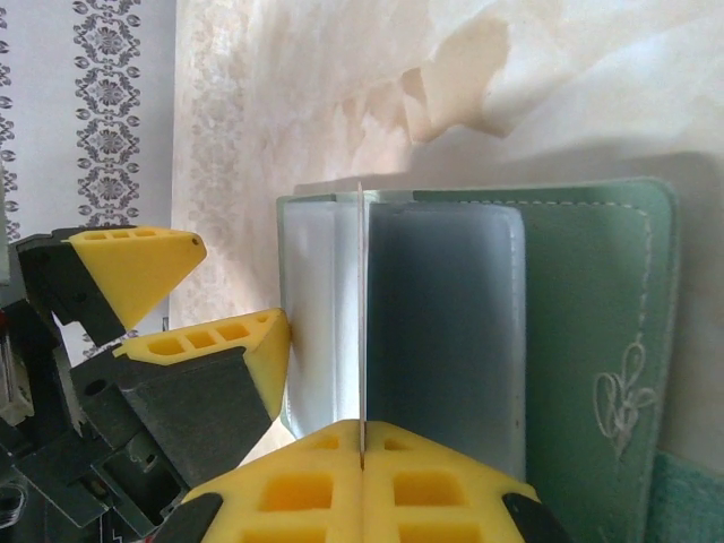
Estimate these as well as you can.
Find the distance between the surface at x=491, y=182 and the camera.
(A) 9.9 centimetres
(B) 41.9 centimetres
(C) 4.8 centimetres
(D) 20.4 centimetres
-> A
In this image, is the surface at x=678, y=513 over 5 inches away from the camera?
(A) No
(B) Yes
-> A
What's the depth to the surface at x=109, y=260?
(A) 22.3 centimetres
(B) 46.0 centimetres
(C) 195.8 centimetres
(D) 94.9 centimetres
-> A
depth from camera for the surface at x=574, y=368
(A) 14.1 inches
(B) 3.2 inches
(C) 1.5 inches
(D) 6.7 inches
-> B
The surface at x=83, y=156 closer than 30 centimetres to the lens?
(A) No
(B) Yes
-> A
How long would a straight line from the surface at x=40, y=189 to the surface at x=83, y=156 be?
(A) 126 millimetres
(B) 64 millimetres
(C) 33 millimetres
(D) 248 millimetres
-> B
